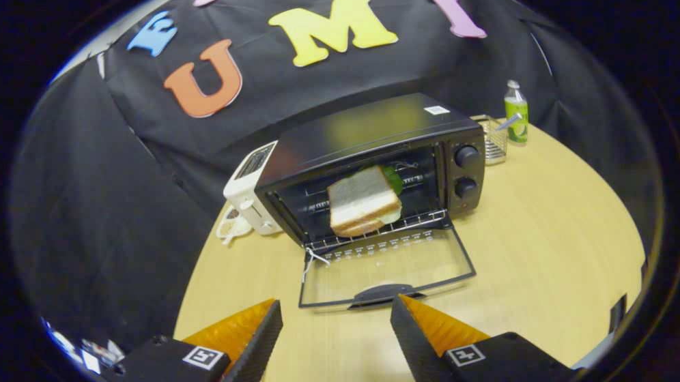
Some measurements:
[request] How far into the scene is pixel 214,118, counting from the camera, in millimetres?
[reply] 635 mm
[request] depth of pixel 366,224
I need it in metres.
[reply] 0.299 m
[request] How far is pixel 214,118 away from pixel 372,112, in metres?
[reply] 0.570 m
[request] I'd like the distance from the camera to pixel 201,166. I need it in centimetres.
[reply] 72.5 cm
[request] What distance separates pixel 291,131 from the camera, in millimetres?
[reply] 435 mm
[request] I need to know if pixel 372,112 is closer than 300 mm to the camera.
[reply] no
